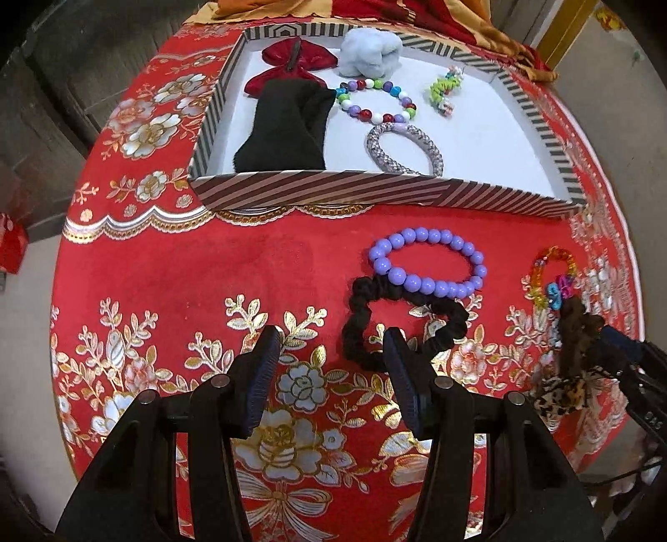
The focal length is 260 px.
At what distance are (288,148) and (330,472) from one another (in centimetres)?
18.3

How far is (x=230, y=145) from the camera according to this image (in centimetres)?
16.2

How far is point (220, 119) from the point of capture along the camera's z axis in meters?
0.150

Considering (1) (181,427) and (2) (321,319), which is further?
(2) (321,319)

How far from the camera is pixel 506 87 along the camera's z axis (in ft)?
0.691

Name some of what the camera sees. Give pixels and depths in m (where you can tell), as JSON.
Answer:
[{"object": "black scrunchie", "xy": [358, 329], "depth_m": 0.130}, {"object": "striped tray", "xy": [375, 193], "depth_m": 0.142}, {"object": "purple bead bracelet", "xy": [429, 267]}]

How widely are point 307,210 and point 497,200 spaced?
133mm

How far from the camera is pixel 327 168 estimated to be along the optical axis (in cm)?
16.2

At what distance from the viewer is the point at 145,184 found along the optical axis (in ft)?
0.500

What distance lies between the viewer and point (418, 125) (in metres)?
0.184

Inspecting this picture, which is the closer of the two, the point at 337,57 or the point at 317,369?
the point at 317,369

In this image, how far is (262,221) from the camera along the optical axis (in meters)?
0.151

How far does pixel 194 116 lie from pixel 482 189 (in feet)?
0.771

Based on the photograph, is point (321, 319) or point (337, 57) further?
point (337, 57)

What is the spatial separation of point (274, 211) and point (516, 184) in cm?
21.2

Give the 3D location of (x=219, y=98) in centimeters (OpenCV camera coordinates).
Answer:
(-8.1, -12.8, 14.5)

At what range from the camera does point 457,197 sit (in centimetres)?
14.7

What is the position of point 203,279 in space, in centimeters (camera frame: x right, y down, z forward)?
(-7.5, 0.4, 13.9)
